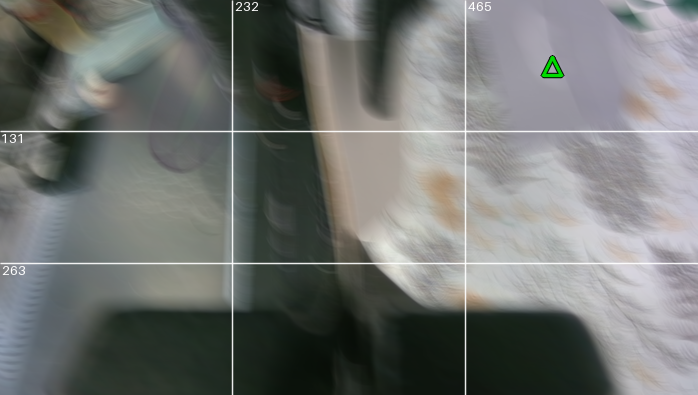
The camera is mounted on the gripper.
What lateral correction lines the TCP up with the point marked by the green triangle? 9.5 in right
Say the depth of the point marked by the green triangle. 16.7 in
